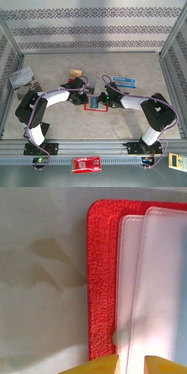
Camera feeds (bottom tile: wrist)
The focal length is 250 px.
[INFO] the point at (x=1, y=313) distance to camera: 3.7 in
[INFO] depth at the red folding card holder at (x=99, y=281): 3.8 in
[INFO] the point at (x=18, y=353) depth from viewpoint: 3.9 in
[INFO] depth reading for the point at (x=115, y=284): 3.8 in
